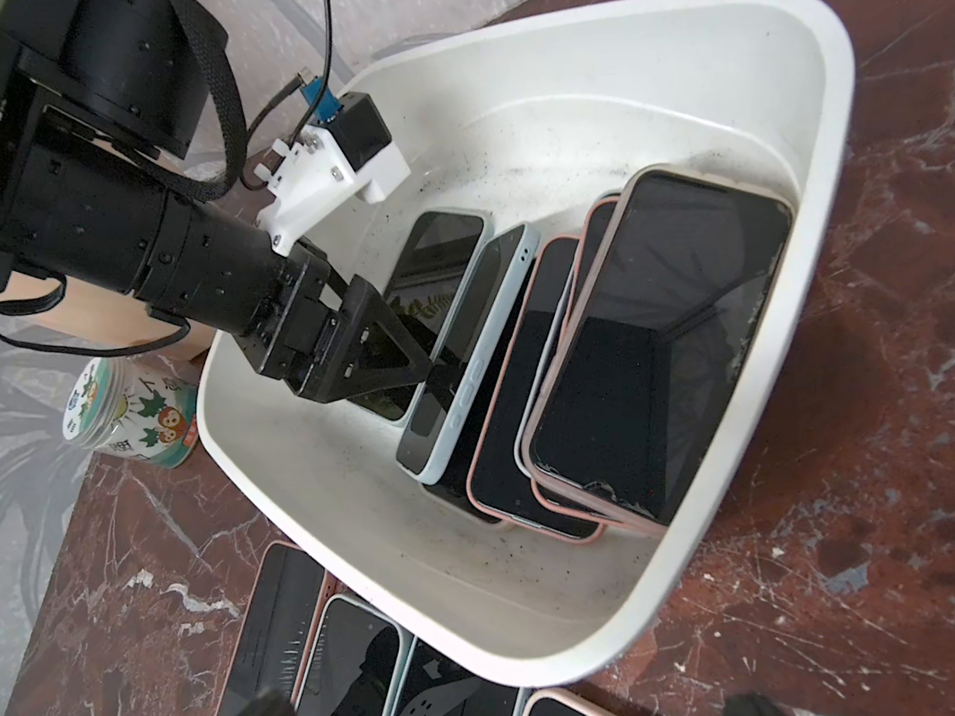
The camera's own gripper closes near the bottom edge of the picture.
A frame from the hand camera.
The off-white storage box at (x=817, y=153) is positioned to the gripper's right.
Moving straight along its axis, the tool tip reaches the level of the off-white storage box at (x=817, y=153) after 13.3 centimeters.
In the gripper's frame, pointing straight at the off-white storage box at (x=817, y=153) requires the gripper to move up.
